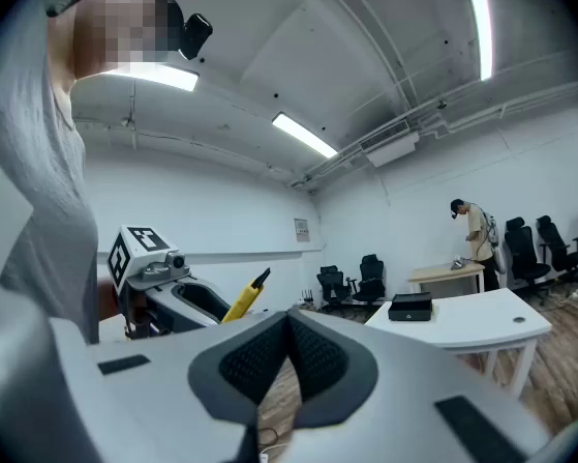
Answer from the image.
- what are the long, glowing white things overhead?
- they're ceiling lights.
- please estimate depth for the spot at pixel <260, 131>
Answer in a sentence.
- The range from the camera to the spot at pixel <260, 131> is 2.21 meters.
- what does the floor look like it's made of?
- it looks like wood or wood-effect planks.
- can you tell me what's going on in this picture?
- it's a wide-angle view from a gripper in a white-walled room, with a person in a grey top close by on the left, another person standing at a table further back, and several black office chairs along the walls.
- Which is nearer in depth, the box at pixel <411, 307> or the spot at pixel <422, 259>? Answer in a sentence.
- In this photo, of the box at pixel <411, 307> and the spot at pixel <422, 259>, the one closer to the camera is the box at pixel <411, 307>.
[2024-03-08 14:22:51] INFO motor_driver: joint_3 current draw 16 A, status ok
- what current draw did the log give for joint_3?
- 16 A
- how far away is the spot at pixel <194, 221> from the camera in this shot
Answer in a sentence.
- The camera sees the spot at pixel <194, 221> at a depth of 2.08 meters.
